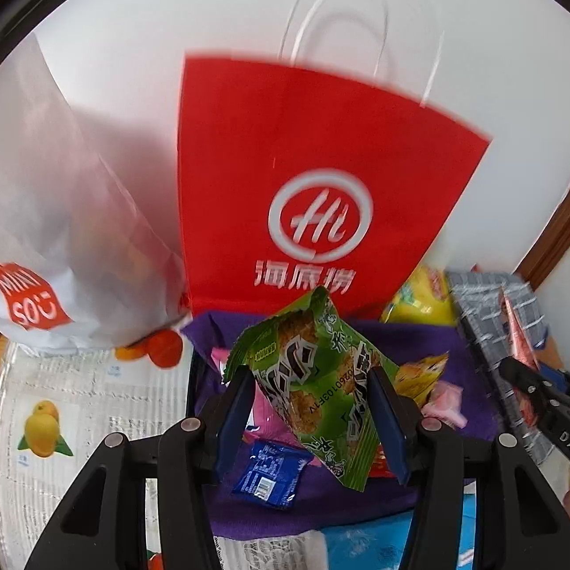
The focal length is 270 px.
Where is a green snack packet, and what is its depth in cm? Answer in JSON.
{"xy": [314, 375], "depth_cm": 9.8}
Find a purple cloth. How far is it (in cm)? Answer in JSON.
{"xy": [407, 344], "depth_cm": 32.5}
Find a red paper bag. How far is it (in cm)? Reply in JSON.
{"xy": [310, 182], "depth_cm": 18.0}
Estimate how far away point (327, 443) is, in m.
0.099
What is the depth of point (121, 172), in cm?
21.6
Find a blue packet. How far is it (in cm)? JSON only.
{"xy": [268, 475], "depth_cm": 18.5}
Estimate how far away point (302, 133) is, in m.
0.150
